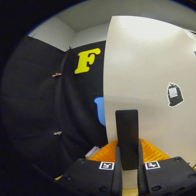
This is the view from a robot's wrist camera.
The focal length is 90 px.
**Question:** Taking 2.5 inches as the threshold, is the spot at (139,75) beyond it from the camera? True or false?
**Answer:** True

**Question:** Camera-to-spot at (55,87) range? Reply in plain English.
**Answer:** Estimated at 40.4 inches.

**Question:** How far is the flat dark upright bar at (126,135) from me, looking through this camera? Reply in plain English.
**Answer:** Approximately 4.4 inches.

